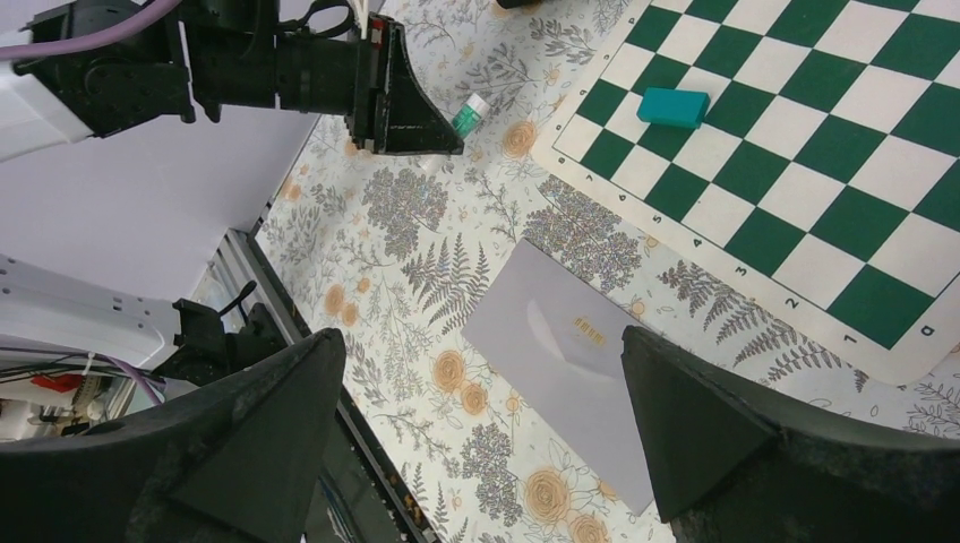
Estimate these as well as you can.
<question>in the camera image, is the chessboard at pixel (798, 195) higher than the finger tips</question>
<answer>Yes.</answer>
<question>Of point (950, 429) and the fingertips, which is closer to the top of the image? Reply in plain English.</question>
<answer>The fingertips are nearer the top of the image than point (950, 429).</answer>
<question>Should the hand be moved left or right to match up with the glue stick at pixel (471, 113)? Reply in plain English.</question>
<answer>Relative to my fingers, the glue stick at pixel (471, 113) is on my left.</answer>
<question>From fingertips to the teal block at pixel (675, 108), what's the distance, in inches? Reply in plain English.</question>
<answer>The gap between the jaw tips and the teal block at pixel (675, 108) is about 12.2 in.</answer>
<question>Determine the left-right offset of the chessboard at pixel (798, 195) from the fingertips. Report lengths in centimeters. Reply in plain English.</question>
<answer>To line the gripper up with the chessboard at pixel (798, 195), it needs to move 21.0 cm to the right.</answer>
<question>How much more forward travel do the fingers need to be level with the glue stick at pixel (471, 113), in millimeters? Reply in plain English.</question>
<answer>In the gripper's forward direction, the gap from the tips to the glue stick at pixel (471, 113) measures 309 mm.</answer>
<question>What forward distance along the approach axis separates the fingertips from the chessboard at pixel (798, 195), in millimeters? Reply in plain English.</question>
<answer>Measured along the approach axis, the fingertips are short of the chessboard at pixel (798, 195) by 168 mm.</answer>
